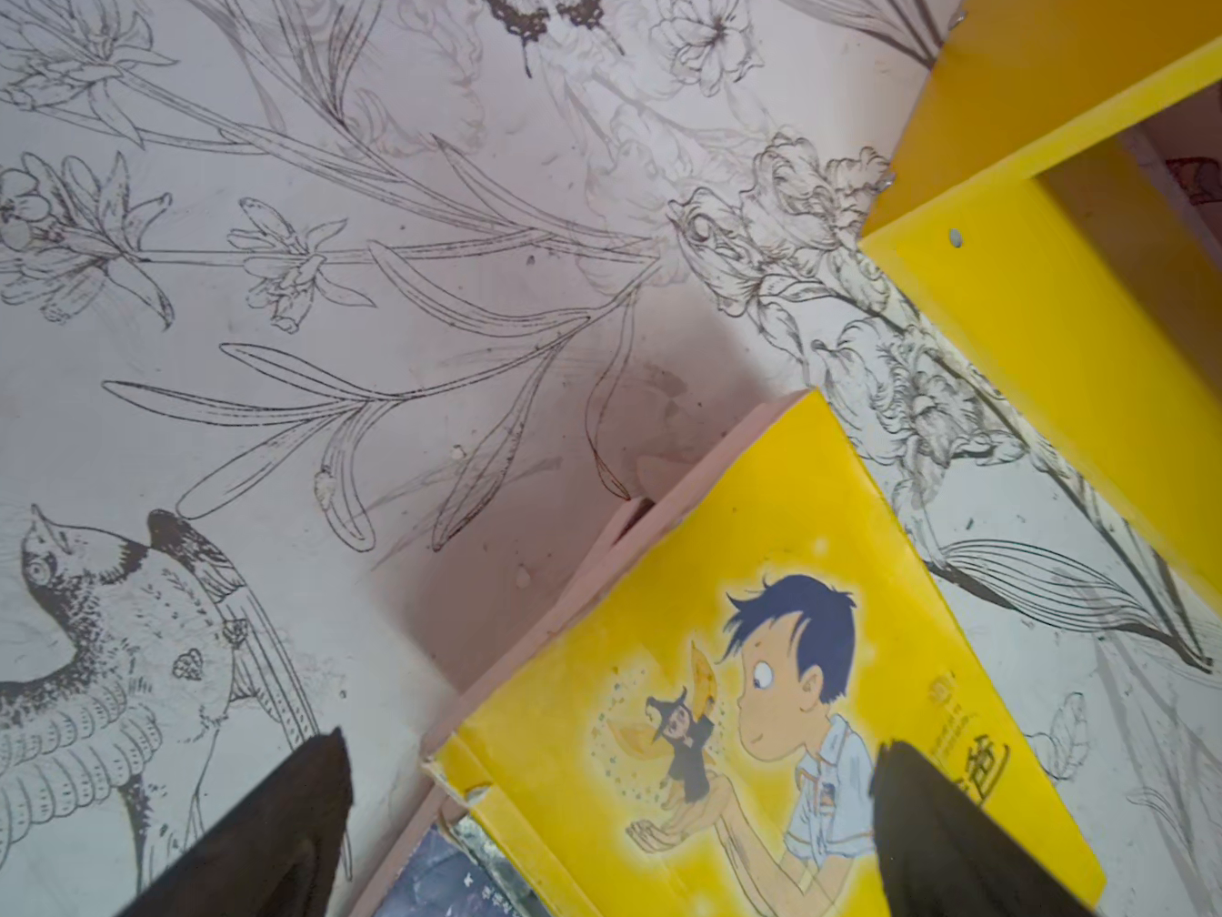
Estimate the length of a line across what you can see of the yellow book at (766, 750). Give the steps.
Real span ≈ 15.3 cm
Endpoints: (534, 887), (962, 635)
Span in the image = √((962 − 534)² + (887 − 635)²) = 497 px
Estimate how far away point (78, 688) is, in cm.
15.6
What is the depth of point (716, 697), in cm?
17.4
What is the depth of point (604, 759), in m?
0.16
